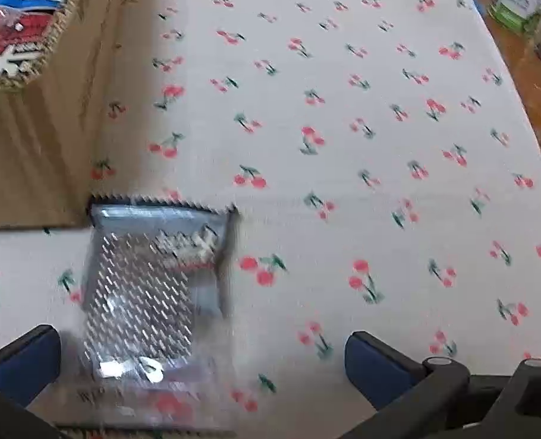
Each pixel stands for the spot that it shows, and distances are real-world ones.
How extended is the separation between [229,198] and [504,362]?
0.137 metres

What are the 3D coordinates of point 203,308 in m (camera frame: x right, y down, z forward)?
(-0.024, 0.032, 0.156)

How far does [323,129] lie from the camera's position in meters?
0.214

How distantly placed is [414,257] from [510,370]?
0.066 meters

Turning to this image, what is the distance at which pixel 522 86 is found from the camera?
10.96 inches

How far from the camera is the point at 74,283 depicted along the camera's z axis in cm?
15.3

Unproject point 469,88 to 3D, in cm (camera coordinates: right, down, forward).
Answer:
(12.9, -8.2, 25.3)

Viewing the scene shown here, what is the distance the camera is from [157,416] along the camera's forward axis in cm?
13.3

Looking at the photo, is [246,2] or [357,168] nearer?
[357,168]

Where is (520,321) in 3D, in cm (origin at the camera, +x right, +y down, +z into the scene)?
(11.3, 4.4, 17.2)

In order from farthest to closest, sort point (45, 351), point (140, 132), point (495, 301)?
1. point (140, 132)
2. point (495, 301)
3. point (45, 351)

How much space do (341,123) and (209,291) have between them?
0.365ft

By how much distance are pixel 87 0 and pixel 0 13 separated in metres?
0.084

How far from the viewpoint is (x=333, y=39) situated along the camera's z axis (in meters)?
0.261

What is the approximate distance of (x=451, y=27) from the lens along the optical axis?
0.268 metres

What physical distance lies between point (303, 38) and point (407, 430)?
0.786ft

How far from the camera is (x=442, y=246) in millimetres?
186

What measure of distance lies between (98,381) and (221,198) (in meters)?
0.088

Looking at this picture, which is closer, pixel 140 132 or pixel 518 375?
pixel 518 375

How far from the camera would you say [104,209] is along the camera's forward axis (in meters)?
0.168

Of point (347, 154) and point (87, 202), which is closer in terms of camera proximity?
point (87, 202)

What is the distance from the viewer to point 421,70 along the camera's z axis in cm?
25.8

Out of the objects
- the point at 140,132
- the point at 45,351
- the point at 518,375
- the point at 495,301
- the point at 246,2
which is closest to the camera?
the point at 518,375
